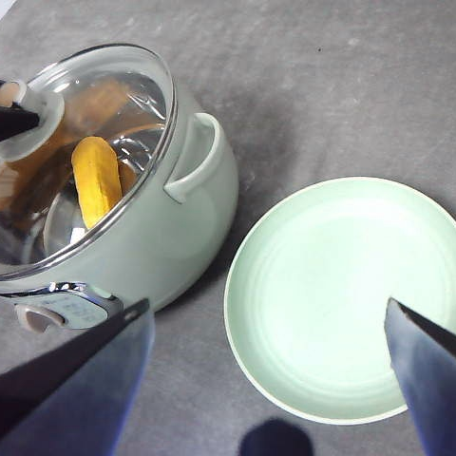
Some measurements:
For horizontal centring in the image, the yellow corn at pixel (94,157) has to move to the right.
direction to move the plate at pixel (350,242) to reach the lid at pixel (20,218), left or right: left
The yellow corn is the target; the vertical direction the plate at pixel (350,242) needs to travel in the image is up.
